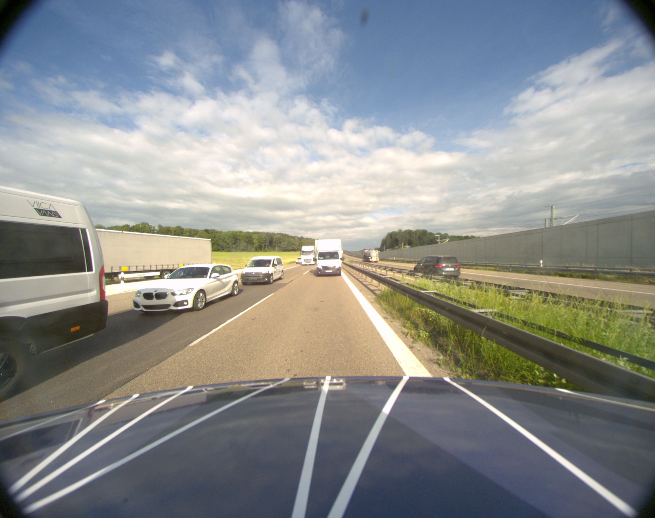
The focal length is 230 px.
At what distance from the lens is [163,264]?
827 inches

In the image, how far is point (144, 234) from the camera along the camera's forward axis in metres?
19.4

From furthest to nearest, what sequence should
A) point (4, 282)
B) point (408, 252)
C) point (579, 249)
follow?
point (408, 252) → point (579, 249) → point (4, 282)

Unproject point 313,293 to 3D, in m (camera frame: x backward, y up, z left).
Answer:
(-10.82, -1.48, 0.70)

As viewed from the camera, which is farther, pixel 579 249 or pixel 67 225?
pixel 579 249

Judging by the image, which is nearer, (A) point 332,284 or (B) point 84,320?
(B) point 84,320

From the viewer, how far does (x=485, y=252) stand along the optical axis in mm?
37008

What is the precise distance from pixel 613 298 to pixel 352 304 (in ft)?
33.9

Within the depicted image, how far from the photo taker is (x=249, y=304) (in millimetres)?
8483

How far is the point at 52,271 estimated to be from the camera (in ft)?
10.1

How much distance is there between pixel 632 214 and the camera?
19.0 m

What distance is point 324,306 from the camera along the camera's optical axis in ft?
25.4

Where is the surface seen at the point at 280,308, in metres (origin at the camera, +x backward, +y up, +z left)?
(-7.77, -1.58, 1.64)

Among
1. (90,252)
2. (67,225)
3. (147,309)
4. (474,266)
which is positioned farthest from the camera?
(474,266)

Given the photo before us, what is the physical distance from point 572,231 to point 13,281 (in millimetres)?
35709

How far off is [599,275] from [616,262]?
5.73m

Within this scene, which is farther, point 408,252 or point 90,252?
point 408,252

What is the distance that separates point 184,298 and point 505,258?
3946 cm

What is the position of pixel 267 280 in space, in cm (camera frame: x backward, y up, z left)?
(-1361, -110, 362)

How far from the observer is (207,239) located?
25954mm

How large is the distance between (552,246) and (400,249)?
48.6 metres

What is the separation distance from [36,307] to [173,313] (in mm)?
3628

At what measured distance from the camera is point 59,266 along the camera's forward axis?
3.20 metres
